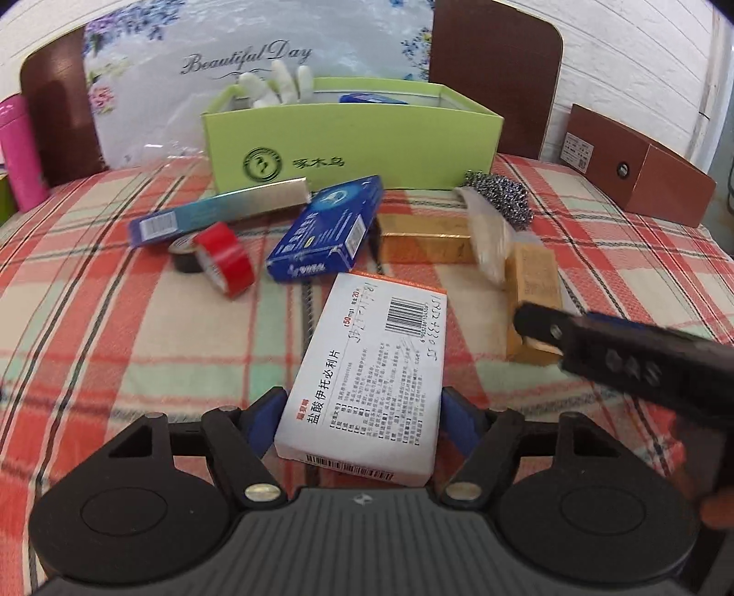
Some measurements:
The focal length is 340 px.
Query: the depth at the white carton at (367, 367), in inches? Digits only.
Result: 5.8
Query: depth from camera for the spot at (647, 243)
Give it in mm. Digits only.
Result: 314
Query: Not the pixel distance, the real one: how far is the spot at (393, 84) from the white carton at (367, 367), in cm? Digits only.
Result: 38.4
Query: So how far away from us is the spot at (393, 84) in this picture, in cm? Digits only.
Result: 36.5
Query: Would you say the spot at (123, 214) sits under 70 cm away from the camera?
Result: yes
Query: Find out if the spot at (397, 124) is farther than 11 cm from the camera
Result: yes
